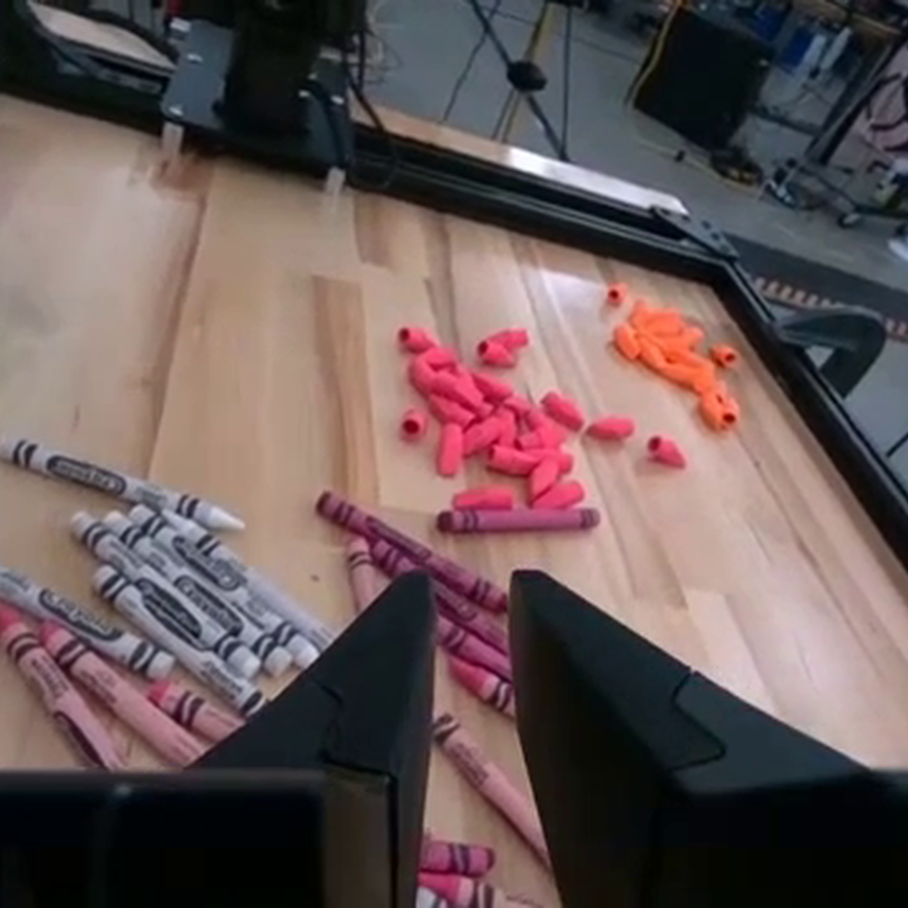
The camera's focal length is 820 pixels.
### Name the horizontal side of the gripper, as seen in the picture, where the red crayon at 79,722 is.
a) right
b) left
b

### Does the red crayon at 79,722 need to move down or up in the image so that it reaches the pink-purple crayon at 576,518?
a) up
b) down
a

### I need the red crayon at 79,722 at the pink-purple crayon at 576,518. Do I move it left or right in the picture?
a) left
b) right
b

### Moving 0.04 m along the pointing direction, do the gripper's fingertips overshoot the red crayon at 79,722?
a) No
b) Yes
a

